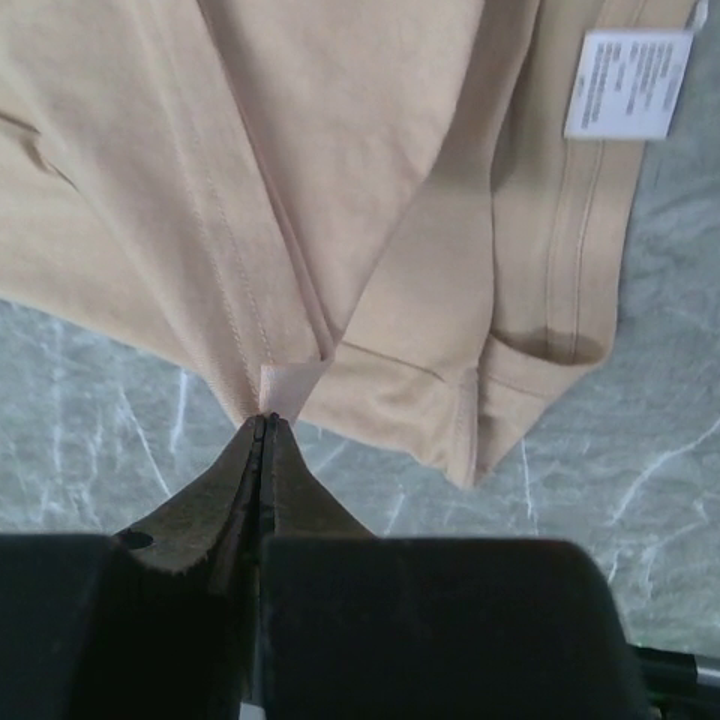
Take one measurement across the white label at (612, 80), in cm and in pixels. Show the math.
Real size ≈ 3.0 cm
Opposite edges: (578, 73), (676, 94)
Size in pixels = √((676 - 578)² + (94 - 73)²) = 100 px
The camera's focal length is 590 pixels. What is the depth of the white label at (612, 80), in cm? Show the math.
Depth = focal length · real size / size in pixels = 590 · 3.0 / 100 = 17.7 cm
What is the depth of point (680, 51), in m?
0.179
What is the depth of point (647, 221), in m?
0.204
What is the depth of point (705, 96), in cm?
18.3
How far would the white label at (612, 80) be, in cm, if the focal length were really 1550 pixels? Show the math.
Depth = focal length · real size / size in pixels = 1550 · 3.0 / 100 = 46.5 cm
